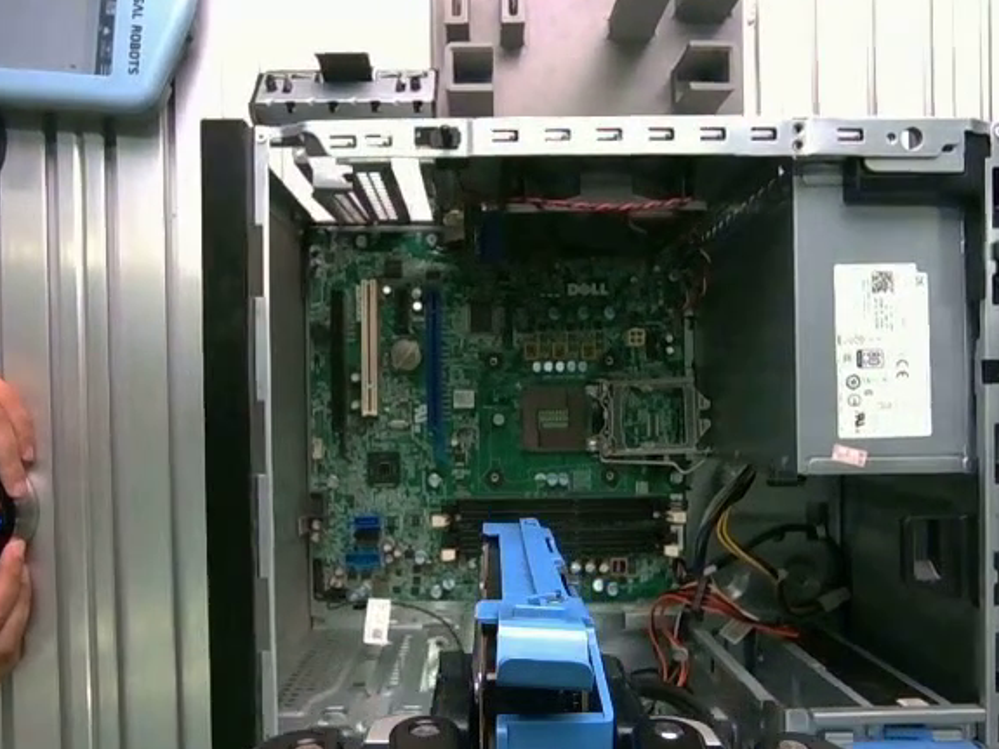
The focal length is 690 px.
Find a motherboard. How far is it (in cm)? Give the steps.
Location: (485, 390)
Edge pixels: (310, 416), (702, 416)
Size in the image = 702 − 310 = 392 px
Real size ≈ 24.7 cm
Distance = focal length × real size ÷ size in the image = 690 × 24.7 ÷ 392 = 43.5 cm
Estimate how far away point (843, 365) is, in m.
0.306
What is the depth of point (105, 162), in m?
0.459
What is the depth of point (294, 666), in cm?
38.1
